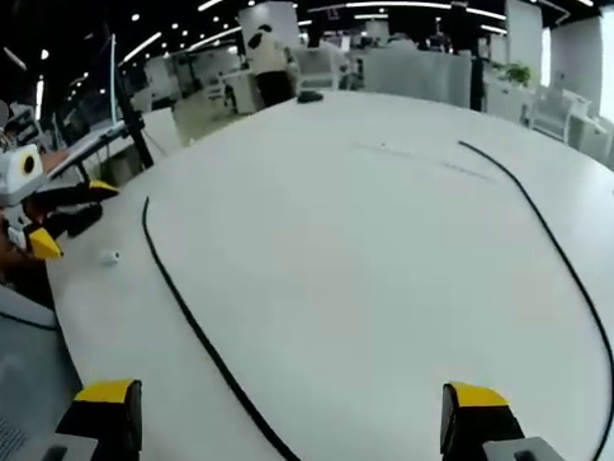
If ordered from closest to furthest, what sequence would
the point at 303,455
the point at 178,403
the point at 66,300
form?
the point at 303,455 < the point at 178,403 < the point at 66,300

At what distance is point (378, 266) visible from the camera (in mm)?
255

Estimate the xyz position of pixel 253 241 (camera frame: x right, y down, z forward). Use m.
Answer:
(-0.062, 0.013, 0.305)

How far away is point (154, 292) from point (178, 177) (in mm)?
325

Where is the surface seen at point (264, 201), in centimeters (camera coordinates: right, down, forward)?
(-6.0, -4.2, 37.6)

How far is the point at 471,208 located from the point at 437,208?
54mm

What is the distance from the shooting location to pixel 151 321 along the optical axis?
0.736 ft

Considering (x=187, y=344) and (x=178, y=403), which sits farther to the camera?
(x=187, y=344)

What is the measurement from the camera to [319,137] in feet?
1.869

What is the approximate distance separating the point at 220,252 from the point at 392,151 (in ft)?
1.184

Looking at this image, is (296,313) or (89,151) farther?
(89,151)

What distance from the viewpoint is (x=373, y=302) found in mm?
222

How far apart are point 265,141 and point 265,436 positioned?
1.876ft

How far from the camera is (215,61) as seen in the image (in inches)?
186.78

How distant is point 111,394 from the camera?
0.068 m

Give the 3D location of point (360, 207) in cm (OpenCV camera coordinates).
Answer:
(6.9, -2.9, 33.7)

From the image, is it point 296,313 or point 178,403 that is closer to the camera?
point 178,403

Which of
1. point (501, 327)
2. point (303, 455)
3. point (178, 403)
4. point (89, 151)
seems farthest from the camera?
point (89, 151)

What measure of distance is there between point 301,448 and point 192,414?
0.281 feet

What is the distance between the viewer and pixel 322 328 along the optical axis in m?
0.208

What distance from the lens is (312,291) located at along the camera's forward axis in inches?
9.44

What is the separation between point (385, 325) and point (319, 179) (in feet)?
0.854

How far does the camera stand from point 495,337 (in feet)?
0.570
